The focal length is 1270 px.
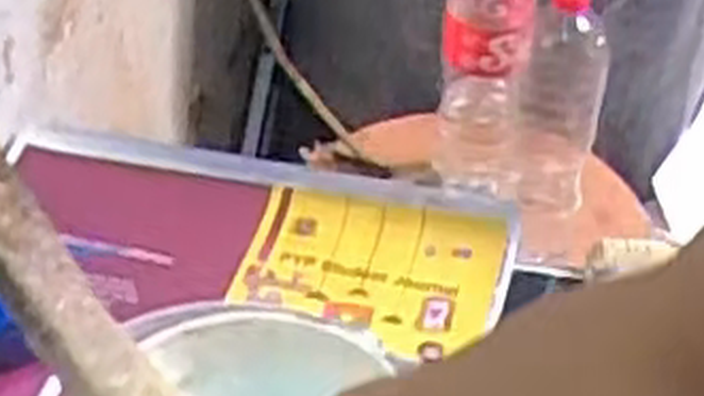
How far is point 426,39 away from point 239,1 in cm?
47.3

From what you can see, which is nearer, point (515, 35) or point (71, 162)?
point (71, 162)

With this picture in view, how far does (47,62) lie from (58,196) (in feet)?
0.360

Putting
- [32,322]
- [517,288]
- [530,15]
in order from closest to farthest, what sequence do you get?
[32,322] < [517,288] < [530,15]

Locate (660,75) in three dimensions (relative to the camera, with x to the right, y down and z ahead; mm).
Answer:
(400, -160, 1628)

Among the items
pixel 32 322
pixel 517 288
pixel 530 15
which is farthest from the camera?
pixel 530 15

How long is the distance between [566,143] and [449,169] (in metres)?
0.125

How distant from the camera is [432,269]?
94.4 cm

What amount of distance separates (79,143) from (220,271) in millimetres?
148

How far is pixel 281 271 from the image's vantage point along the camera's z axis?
36.78 inches

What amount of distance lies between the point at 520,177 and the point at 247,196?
1.279 ft

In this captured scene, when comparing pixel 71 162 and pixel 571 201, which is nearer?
pixel 71 162

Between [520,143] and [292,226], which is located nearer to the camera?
[292,226]

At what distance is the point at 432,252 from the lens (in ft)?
3.112

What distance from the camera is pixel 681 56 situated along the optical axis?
172.3 centimetres

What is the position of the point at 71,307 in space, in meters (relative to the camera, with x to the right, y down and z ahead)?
(-0.123, 0.048, 0.572)

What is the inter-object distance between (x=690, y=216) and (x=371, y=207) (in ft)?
3.352

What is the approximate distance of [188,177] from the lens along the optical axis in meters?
1.004

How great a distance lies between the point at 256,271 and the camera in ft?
2.983

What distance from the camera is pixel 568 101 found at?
1.264 metres

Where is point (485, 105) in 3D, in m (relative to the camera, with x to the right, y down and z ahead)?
(0.133, -0.092, 1.255)

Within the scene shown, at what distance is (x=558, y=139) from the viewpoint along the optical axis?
50.36 inches

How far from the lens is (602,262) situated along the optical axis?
93.8 centimetres
